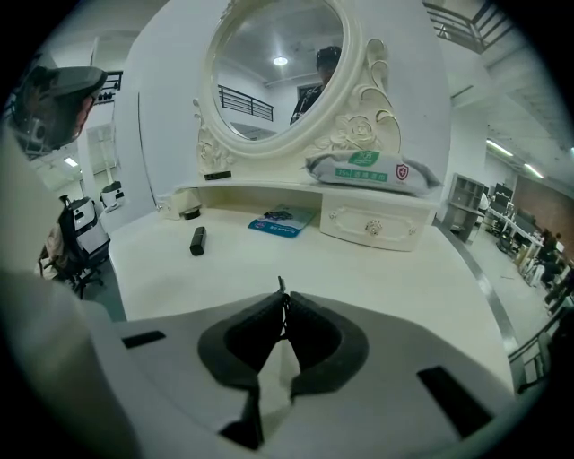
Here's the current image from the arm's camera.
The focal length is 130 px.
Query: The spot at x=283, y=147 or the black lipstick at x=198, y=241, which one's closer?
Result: the black lipstick at x=198, y=241
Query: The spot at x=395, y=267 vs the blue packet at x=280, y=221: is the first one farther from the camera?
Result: nope
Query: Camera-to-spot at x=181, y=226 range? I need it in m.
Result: 0.306 meters
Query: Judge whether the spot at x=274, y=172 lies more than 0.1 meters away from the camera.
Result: yep
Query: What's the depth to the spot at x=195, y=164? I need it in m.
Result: 0.550 meters
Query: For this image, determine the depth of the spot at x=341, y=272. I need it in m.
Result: 0.164 meters
